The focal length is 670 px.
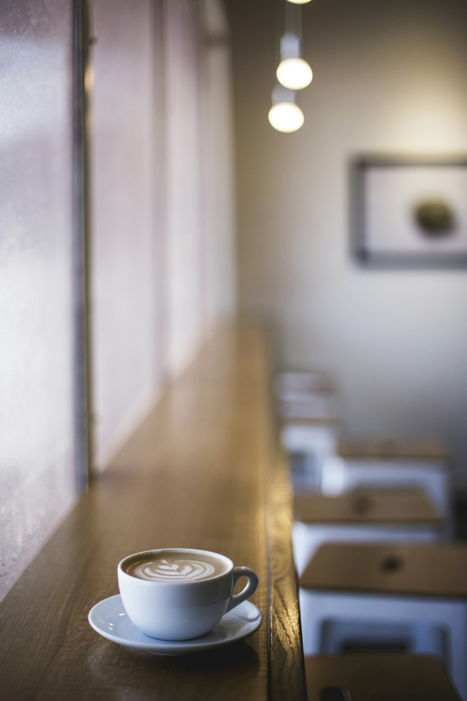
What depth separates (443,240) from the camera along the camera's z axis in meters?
4.75

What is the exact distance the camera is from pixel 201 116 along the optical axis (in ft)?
13.2

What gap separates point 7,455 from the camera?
2.71ft

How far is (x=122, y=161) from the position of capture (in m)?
1.59

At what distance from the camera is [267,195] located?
4.76 metres

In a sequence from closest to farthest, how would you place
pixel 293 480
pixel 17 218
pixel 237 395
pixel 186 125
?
pixel 17 218 → pixel 237 395 → pixel 186 125 → pixel 293 480

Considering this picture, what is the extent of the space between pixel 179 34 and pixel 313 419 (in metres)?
1.89

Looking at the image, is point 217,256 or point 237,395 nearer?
point 237,395

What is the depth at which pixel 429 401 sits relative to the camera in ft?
16.0

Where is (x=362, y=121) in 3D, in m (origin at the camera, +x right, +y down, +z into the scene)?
(0.90, -1.61, 4.70)

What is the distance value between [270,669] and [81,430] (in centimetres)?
65

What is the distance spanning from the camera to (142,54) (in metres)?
1.87

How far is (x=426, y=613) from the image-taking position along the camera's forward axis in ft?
4.40

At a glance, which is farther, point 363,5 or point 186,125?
point 363,5

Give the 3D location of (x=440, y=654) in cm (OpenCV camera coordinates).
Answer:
(50, 74, 162)

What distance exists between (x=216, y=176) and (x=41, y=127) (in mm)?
3866

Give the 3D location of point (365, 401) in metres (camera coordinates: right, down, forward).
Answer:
(0.96, 0.37, 4.88)

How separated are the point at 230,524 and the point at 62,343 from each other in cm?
39

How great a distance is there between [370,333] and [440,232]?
34.1 inches

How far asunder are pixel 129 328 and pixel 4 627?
1104mm

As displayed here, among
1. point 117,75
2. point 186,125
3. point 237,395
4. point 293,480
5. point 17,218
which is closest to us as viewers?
point 17,218

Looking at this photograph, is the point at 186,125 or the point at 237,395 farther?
the point at 186,125

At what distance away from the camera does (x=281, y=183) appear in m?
4.74
